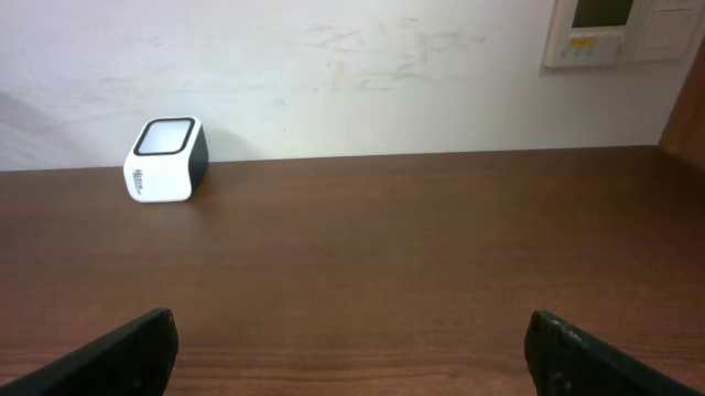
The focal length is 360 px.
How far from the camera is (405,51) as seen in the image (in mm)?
552

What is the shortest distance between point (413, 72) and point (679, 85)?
446mm

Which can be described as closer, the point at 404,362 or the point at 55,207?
the point at 404,362

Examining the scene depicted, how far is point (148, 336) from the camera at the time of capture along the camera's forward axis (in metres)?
0.083

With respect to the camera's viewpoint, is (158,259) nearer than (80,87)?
Yes

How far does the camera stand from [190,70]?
1.832ft

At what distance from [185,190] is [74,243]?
142mm

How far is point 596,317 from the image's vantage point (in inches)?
12.16

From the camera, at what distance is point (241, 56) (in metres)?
0.550

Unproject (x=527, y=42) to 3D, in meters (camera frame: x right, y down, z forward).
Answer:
(0.276, -0.240, 0.549)

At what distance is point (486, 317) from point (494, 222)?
15.9 cm

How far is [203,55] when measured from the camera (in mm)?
548

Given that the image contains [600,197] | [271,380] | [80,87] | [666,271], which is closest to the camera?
[271,380]

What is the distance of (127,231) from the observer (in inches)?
17.65

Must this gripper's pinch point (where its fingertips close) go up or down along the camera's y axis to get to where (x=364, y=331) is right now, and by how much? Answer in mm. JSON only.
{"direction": "down", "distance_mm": 80}

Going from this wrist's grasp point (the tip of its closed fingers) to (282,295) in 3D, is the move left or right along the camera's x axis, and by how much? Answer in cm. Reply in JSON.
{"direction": "left", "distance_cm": 6.4}

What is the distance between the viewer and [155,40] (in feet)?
1.757

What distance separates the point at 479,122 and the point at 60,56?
0.679 m

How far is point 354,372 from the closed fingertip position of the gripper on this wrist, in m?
0.201

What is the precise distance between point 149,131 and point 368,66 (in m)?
0.347

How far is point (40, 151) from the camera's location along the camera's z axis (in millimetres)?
619

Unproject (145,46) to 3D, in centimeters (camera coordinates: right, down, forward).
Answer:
(-31.0, -22.9, 54.0)

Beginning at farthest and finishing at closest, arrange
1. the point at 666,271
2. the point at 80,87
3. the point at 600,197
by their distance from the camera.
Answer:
the point at 80,87 > the point at 600,197 > the point at 666,271

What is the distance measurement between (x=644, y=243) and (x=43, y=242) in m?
0.707

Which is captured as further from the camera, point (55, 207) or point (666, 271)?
point (55, 207)

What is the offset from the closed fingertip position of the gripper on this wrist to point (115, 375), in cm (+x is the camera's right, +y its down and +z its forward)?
(-4.7, 0.1, -2.3)

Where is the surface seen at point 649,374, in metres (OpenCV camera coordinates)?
(0.053, 0.031, 0.062)
